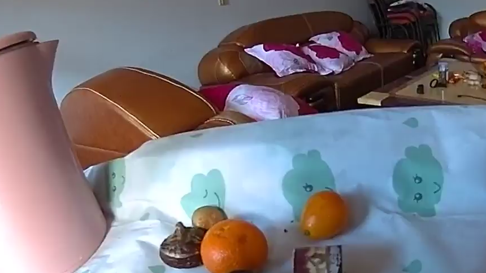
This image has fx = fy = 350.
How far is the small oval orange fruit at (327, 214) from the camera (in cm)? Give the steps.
Physical size ≈ 3.5 cm
Endpoints: (301, 214), (347, 214)
Apparent size = 347 - 301 = 46 px
Depth = focal length · physical size / apparent size = 350 · 3.5 / 46 = 26.6 cm
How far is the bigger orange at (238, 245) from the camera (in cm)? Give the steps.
Physical size ≈ 4.6 cm
Endpoints: (200, 252), (266, 241)
Apparent size = √((266 - 200)² + (252 - 241)²) = 67 px
Depth = focal length · physical size / apparent size = 350 · 4.6 / 67 = 24.0 cm
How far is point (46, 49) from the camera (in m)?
0.232
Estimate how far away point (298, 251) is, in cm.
20.6
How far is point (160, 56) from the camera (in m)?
2.247
